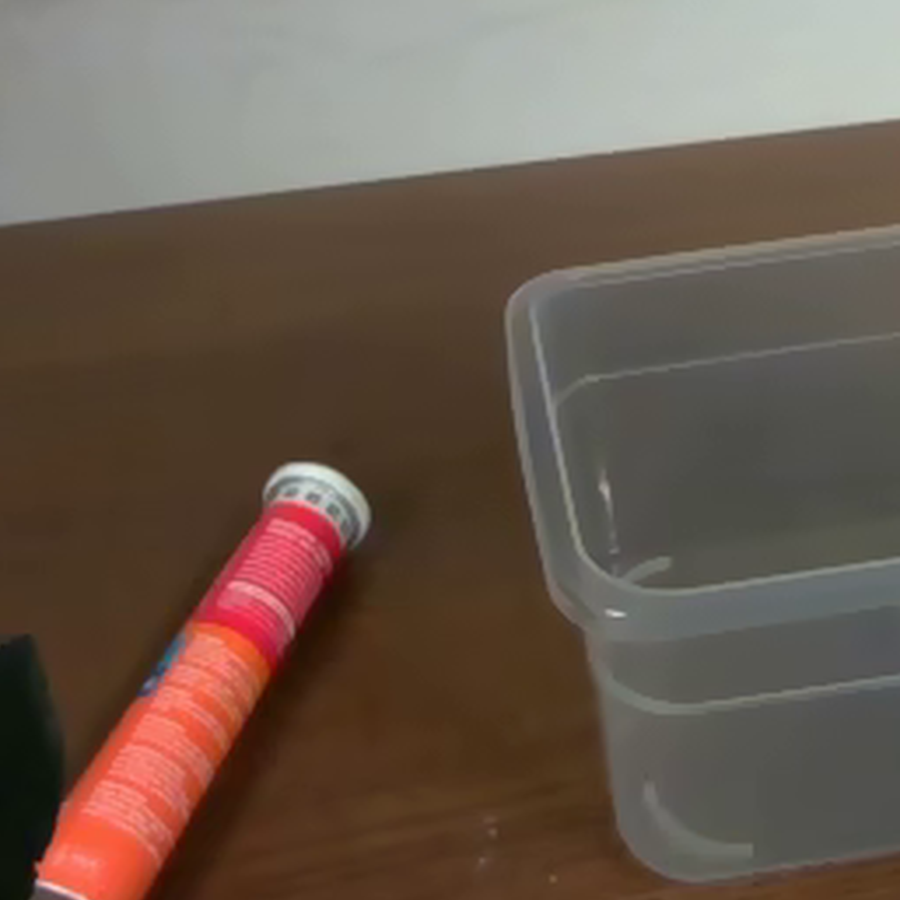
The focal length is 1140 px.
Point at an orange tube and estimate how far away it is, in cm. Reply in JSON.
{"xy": [134, 796], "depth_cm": 26.2}
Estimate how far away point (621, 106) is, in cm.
63.6
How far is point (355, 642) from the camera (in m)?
0.333
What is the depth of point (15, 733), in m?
0.089
